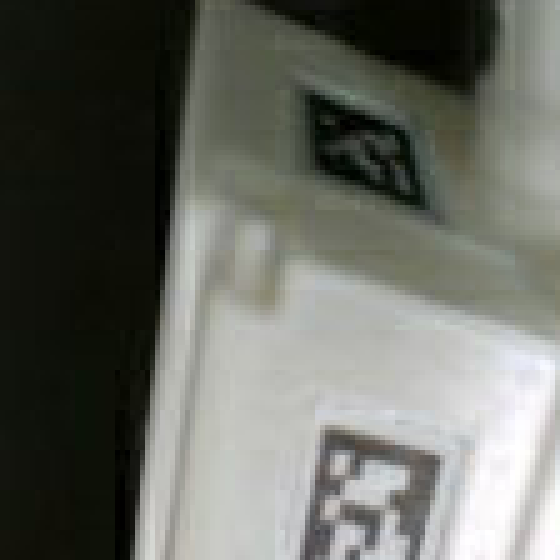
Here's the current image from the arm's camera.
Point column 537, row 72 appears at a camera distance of 0.128 m.
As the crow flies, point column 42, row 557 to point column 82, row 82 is 0.070 m.
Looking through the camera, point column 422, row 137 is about 0.148 m away.
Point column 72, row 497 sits 0.191 m from the camera.
